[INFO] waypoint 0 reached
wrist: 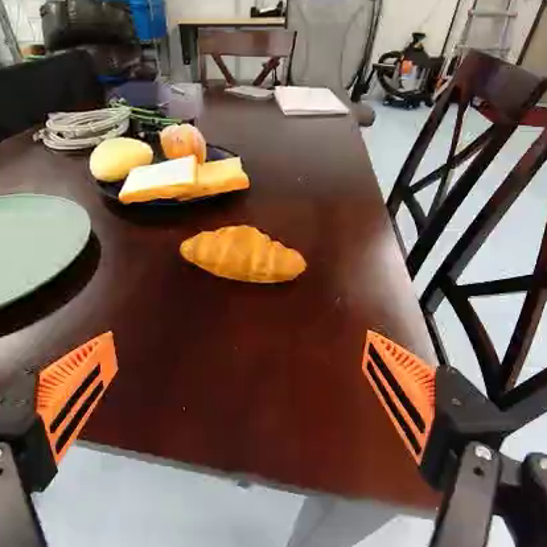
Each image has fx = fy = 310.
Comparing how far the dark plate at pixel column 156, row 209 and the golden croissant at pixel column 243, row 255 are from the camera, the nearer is the golden croissant.
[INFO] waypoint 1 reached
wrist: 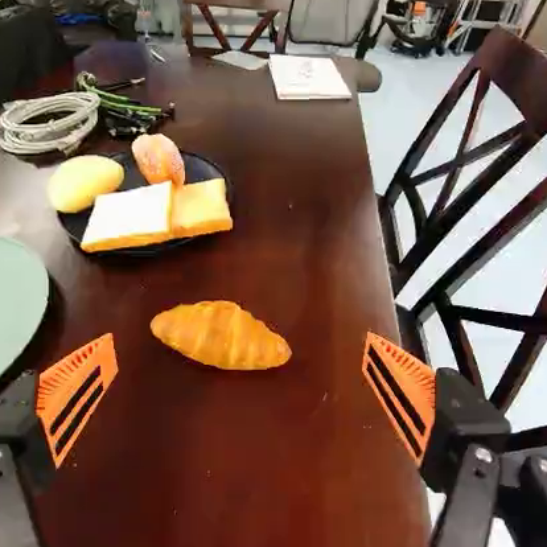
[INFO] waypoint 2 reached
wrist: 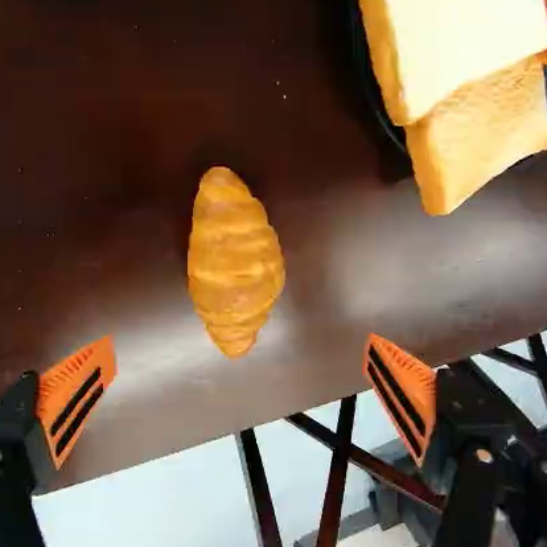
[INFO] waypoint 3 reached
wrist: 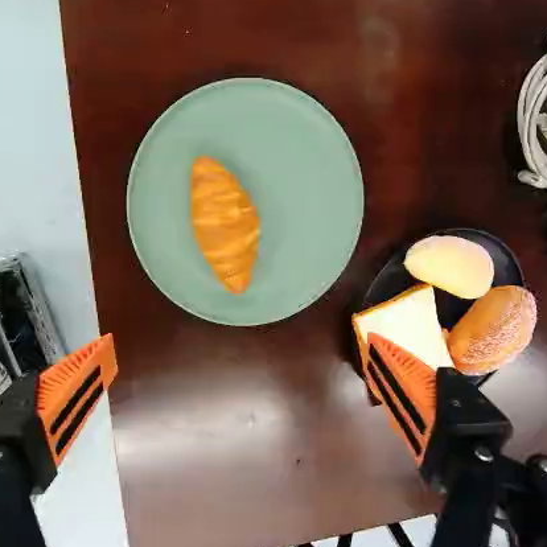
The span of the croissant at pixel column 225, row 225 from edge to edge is 3 inches.
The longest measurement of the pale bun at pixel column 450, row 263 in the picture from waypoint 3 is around 4 inches.
